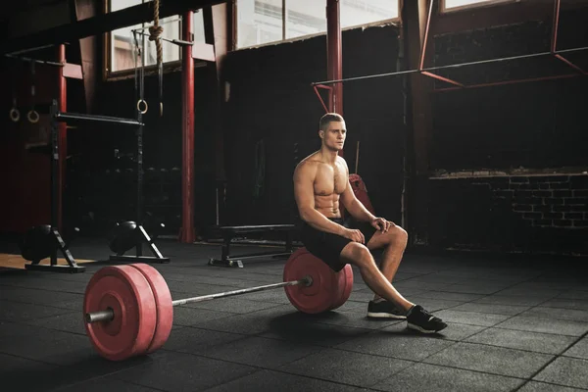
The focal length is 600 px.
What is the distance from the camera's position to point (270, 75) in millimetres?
8414

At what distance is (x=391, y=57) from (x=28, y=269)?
4695mm

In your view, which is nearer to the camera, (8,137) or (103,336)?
(103,336)

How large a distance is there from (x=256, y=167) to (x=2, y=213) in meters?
5.83

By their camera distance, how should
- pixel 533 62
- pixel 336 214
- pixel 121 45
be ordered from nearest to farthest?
pixel 336 214 < pixel 533 62 < pixel 121 45

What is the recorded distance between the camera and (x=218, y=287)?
14.8 feet

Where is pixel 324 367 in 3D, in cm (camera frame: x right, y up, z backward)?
(12, -67, -232)

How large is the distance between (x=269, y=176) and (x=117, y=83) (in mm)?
3532

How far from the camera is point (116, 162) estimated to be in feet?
33.0

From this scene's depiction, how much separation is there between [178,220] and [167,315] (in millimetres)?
6780

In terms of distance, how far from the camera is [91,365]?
7.96ft

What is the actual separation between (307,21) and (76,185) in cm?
484

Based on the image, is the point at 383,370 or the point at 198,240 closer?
the point at 383,370

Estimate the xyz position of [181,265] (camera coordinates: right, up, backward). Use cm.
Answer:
(-113, -70, -600)

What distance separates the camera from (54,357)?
8.30 feet

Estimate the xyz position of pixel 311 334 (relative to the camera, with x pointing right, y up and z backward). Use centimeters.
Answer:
(8, -68, -291)

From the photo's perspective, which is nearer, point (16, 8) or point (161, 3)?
point (161, 3)

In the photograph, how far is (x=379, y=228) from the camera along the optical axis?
3.16 metres

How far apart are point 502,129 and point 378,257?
76.8 inches

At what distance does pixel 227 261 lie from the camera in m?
5.83

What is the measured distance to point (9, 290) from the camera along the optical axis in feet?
14.4

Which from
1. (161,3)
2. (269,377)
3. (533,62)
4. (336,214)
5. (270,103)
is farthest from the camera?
(270,103)

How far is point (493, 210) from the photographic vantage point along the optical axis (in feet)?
21.7
